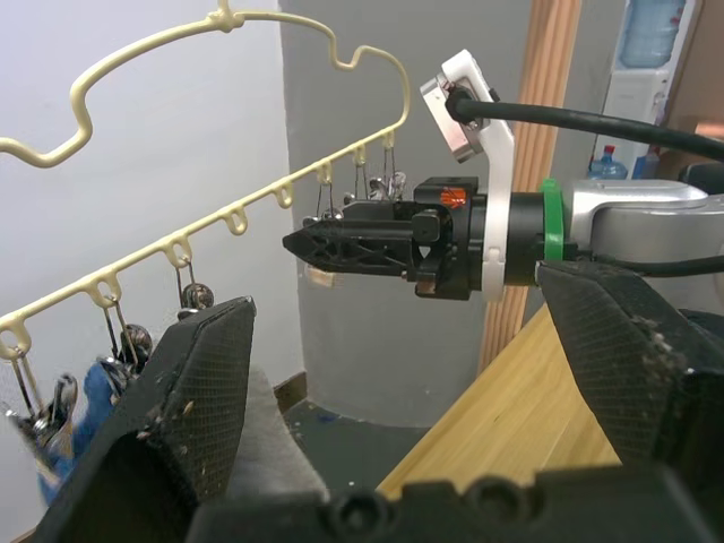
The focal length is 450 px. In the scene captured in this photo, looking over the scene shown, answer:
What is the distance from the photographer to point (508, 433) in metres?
0.37

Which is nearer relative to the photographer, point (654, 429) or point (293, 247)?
point (654, 429)

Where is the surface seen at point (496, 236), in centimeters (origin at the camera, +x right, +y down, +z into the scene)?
(5.9, -1.5, 19.7)

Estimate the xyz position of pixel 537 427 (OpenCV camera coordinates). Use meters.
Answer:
(0.149, 0.132, 0.380)

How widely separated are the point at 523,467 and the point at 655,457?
30.9 cm

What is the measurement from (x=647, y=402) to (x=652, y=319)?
1.3 cm

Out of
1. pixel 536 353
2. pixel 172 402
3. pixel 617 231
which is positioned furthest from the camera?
pixel 536 353

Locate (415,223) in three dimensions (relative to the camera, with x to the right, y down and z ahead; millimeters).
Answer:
(23, -21, 199)

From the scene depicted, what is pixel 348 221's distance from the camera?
221mm

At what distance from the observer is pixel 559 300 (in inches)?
3.87

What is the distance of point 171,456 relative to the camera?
6.3 centimetres

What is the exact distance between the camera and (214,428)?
0.249 ft

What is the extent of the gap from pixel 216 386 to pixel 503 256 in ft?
0.49

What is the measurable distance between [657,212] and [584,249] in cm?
3.0

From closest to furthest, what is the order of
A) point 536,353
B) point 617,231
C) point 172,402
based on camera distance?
point 172,402 < point 617,231 < point 536,353

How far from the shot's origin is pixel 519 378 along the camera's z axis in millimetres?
437

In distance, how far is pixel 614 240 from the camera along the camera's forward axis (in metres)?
0.18

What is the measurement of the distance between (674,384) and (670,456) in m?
0.01

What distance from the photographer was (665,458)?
0.07 metres

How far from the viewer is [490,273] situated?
20.1 centimetres

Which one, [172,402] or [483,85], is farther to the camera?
[483,85]

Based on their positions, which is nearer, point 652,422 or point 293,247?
point 652,422

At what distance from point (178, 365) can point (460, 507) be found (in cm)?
4.7
